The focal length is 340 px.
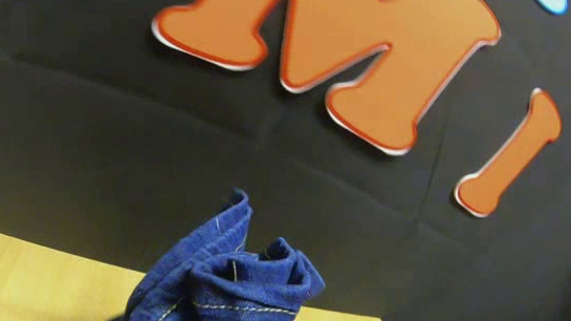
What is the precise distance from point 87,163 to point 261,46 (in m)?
0.259

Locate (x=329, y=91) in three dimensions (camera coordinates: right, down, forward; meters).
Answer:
(0.054, -0.095, 0.395)

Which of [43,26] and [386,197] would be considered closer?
[43,26]

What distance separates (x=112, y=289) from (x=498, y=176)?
0.699 metres

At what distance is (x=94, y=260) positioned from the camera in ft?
1.473

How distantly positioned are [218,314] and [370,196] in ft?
1.390

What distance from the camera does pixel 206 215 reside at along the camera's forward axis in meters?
0.454

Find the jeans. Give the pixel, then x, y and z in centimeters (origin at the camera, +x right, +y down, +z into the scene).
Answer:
[218,313], at (-2.3, 6.2, 10.7)

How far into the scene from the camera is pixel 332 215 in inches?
19.97

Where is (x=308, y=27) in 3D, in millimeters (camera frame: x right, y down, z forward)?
(31, -169, 348)

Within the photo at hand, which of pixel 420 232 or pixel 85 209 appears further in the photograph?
pixel 420 232

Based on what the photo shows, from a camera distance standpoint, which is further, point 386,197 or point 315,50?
point 386,197

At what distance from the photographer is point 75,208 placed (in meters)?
0.391

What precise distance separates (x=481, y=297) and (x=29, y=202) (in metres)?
0.854

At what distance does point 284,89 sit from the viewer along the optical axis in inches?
15.07

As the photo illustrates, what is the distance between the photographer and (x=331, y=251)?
0.551 metres

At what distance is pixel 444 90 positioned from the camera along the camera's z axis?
1.404 feet

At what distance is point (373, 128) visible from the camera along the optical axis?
43.5 cm
